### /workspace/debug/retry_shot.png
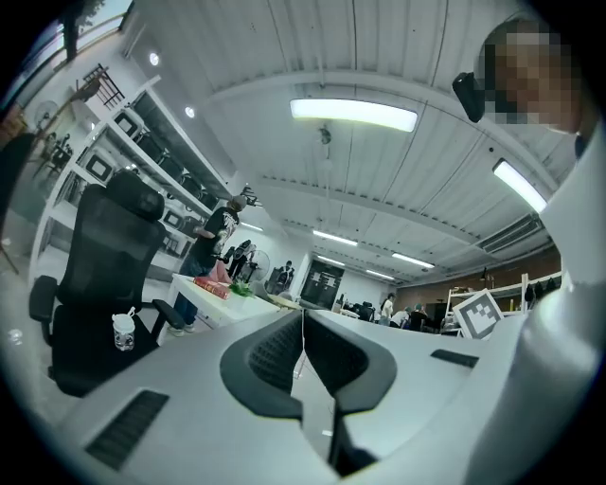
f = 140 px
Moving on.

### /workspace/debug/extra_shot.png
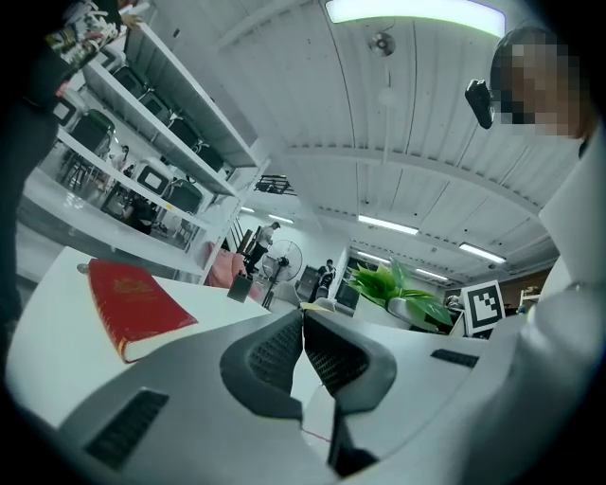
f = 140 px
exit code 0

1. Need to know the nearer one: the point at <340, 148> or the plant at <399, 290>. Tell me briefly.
Looks like the plant at <399, 290>.
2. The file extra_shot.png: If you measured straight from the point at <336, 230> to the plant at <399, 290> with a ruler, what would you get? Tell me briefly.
They're about 472 centimeters apart.
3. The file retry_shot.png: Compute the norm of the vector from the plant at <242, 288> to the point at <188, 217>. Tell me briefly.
My estimate is 145 centimeters.
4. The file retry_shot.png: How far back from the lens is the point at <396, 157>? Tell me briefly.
Approximately 157 centimeters.
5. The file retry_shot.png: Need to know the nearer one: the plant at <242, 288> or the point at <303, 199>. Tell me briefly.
The plant at <242, 288> is in front.
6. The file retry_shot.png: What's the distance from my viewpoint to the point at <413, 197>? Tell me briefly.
202 centimeters.
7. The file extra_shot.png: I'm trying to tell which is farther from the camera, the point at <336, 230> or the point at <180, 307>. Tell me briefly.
The point at <336, 230> is further.
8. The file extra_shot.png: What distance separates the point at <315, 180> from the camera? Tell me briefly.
The depth is 303 centimeters.
